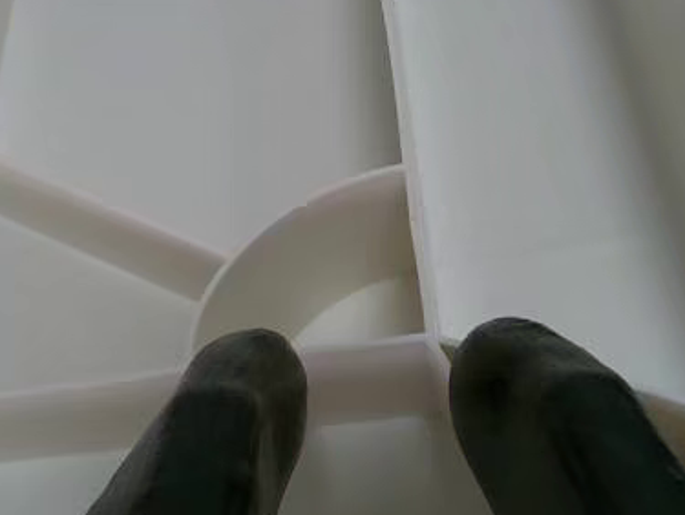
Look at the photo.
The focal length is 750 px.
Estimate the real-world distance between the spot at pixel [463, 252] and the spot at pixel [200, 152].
about 5.8 centimetres

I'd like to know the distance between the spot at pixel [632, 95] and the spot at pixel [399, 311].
about 5.9 centimetres

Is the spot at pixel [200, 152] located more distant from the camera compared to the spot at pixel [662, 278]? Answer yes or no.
yes

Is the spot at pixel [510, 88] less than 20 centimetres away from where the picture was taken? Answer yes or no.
yes

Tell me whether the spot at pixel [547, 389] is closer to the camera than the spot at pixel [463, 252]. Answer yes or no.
yes

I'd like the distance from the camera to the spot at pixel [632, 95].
about 14.0 centimetres

